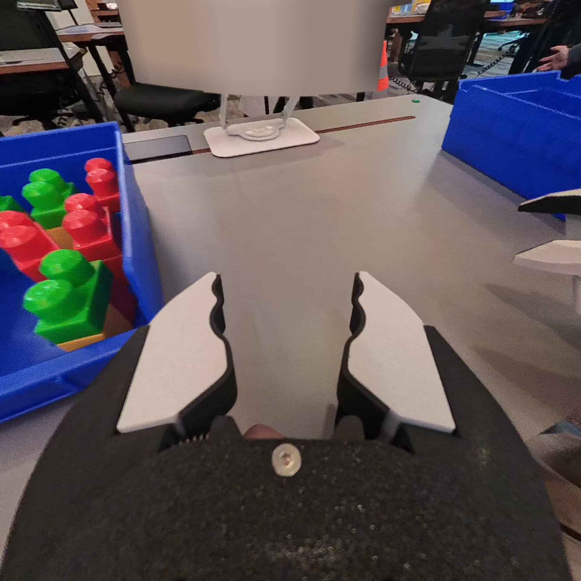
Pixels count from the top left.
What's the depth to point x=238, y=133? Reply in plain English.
Roughly 52.1 cm from the viewpoint.

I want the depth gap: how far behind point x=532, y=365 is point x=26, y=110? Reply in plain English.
Depth difference is 160.4 cm.

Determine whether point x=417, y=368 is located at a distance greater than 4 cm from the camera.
yep

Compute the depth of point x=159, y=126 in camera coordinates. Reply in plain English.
The camera is 260.8 cm from point x=159, y=126.

